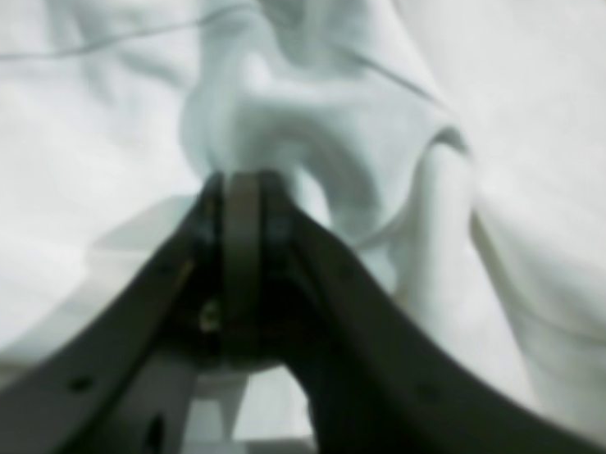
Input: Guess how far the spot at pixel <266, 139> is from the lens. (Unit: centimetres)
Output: About 12.3 centimetres.
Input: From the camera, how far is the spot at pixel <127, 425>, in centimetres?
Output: About 5.8 centimetres.
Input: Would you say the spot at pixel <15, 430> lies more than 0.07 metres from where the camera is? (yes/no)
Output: No.
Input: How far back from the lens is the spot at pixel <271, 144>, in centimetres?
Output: About 12.3 centimetres.
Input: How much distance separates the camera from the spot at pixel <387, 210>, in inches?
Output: About 4.8 inches.
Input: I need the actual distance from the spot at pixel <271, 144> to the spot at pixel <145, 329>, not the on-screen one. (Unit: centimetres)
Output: About 7.0 centimetres.
